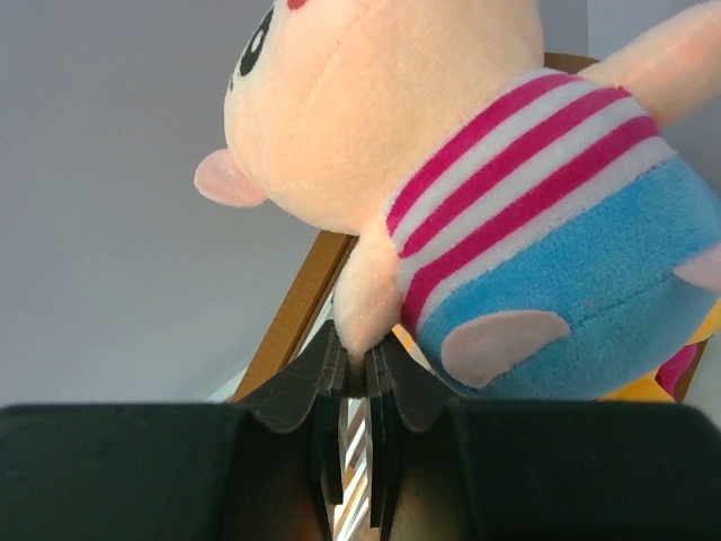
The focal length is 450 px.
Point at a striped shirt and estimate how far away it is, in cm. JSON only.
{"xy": [561, 141], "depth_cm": 9.0}
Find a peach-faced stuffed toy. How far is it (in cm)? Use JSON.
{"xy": [539, 241], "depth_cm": 9.5}
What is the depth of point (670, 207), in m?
0.087
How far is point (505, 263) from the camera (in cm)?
9.8
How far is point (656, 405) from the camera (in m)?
0.034
